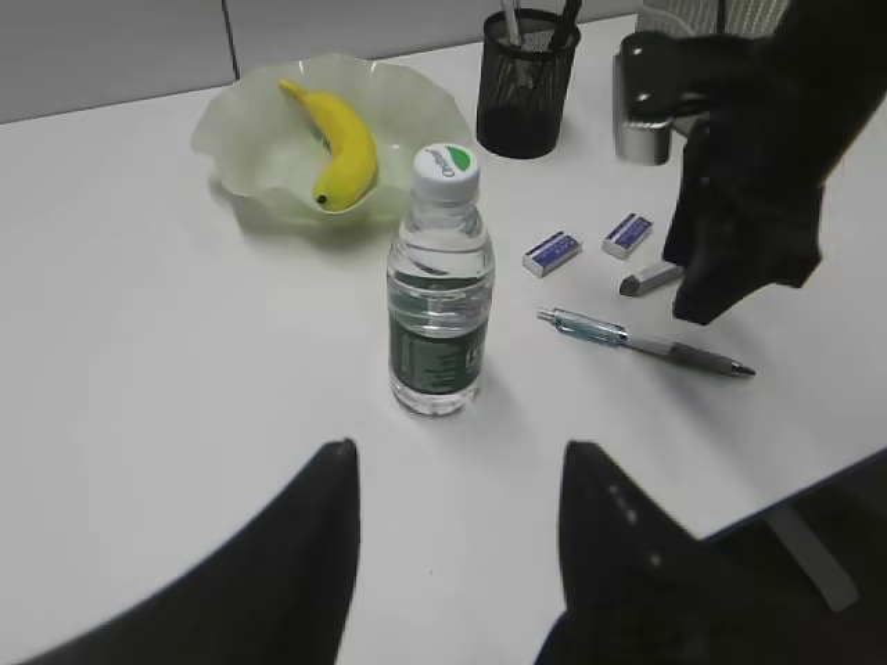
Q: Hey, the gripper's getting a bit close to the banana — which way should it scoot sideways to back off? Return JSON.
A: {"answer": "right"}
Q: Left or right: which way does the banana travel to reach the eraser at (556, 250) in this shot? Return JSON.
A: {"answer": "right"}
